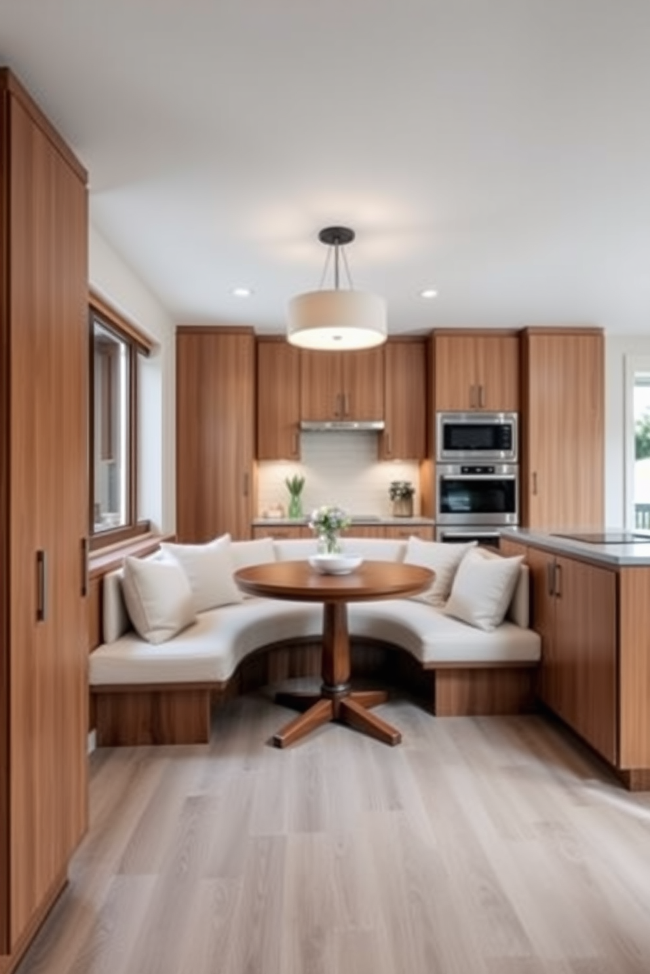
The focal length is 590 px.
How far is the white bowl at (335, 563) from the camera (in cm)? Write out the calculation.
Edges: (308, 561), (362, 563)
Physical size ≈ 27.5 cm
Apparent size = √((362 − 308)² + (563 − 561)²) = 54 px
Depth = focal length × physical size / apparent size = 590 × 27.5 / 54 = 300.5 cm
